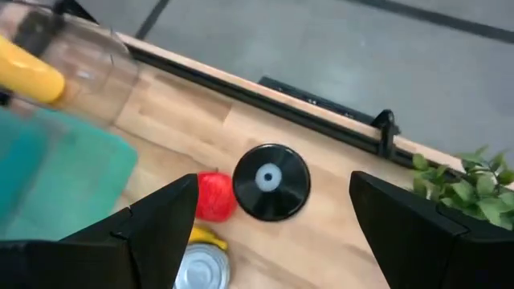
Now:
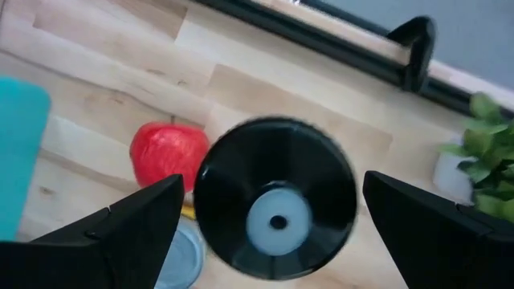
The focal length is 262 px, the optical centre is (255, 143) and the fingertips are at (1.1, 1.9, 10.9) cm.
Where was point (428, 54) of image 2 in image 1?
[392, 132]
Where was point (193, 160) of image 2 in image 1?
[228, 195]
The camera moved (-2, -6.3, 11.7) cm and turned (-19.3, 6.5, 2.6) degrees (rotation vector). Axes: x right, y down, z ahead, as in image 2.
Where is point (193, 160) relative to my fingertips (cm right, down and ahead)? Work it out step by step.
Same point in image 1: (228, 195)
Lens distortion: small
With the camera's turn undone = (228, 195) rotated by (19.3, -6.5, -2.6) degrees = (198, 108)
Parallax in y = 108 - 160 = -52 px
Pixels from centre = 108 - 143 = -35 px
Depth = (focal length · move down - pixels from centre · move ahead) / parallax = (262 · (-6.3) - (-35) · 11.7) / (-52) = (-1650.6 - (-409.5)) / (-52) = -1241.1 / (-52) = 23.9 cm
Right of the camera = (x - centre x) · depth / focal length = (193 - 255) · 23.9 / 262 = -5.7 cm
Down from the camera = (y - centre y) · depth / focal length = (160 - 143) · 23.9 / 262 = 1.6 cm
From the fingertips = (right, down, depth) - fingertips = (-5.7, 1.6, 23.9) - (1.1, 1.9, 10.9) = (-6.8, -0.3, 13.0) cm
If I closed now, would that point be between the fingertips? no
